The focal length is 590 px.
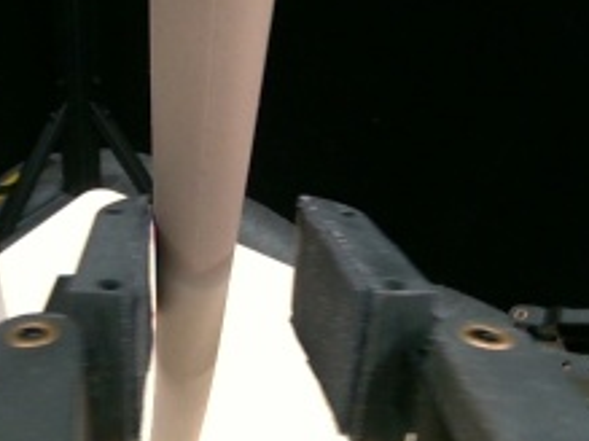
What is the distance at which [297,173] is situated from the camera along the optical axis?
1.416 metres

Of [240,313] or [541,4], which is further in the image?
[541,4]

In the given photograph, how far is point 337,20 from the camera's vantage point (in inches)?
47.00

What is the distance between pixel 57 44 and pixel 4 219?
1.499ft

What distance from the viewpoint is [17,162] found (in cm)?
150.5

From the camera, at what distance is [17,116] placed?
1.429m

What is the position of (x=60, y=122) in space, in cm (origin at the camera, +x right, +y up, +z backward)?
(-59.7, 25.4, -142.9)

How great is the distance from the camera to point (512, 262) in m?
1.318

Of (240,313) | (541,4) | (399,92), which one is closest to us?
(240,313)

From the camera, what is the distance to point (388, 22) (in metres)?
1.160

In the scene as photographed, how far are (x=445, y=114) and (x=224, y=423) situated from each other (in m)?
0.929

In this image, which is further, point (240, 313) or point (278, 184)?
point (278, 184)

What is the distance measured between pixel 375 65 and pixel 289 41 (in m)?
0.188

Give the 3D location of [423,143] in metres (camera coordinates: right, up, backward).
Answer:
(0.252, 0.153, -1.254)

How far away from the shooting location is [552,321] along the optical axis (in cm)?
26.9

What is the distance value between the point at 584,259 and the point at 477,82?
42.1 cm

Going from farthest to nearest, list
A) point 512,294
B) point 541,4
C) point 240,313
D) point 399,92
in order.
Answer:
1. point 512,294
2. point 399,92
3. point 541,4
4. point 240,313

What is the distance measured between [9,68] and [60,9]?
201 millimetres

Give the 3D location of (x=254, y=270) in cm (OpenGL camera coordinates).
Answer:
(-4.0, -4.8, -55.9)

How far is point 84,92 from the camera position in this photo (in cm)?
141.7

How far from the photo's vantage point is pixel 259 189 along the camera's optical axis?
58.85 inches

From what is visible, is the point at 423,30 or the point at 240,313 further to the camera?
the point at 423,30

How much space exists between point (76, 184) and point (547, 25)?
1.152 m
